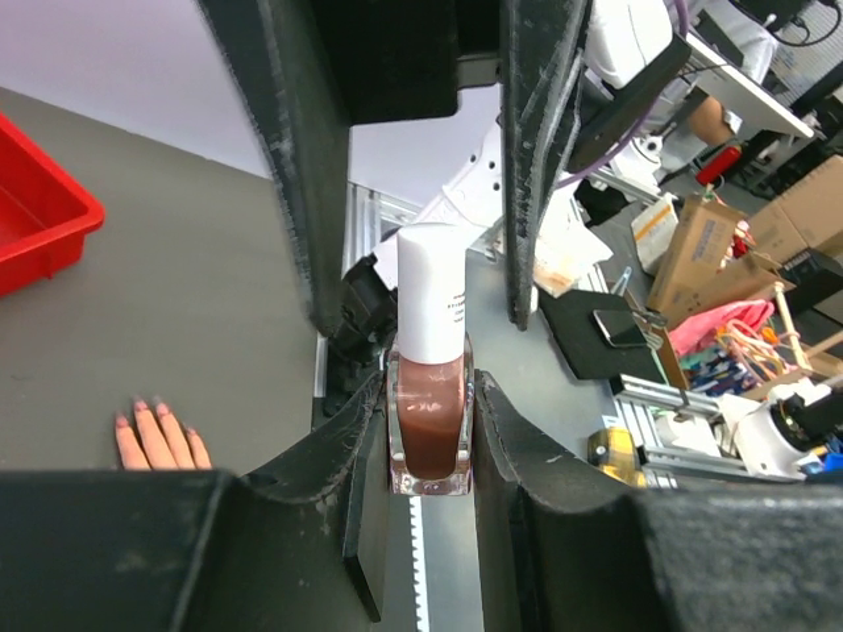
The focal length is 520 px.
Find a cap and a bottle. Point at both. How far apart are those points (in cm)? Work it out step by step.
Cap: at (431, 291), depth: about 11.3 cm
Bottle: at (431, 436), depth: about 11.7 cm
Offset in the image plane: about 3.3 cm
Depth offset = 11.7 - 11.3 = 0.4 cm
Distance = sqrt(offset in the image plane^2 + depth offset^2) = sqrt(3.3^2 + 0.4^2) = 3.3 cm
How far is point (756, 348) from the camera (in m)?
2.218
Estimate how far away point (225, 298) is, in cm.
60.2
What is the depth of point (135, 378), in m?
0.500
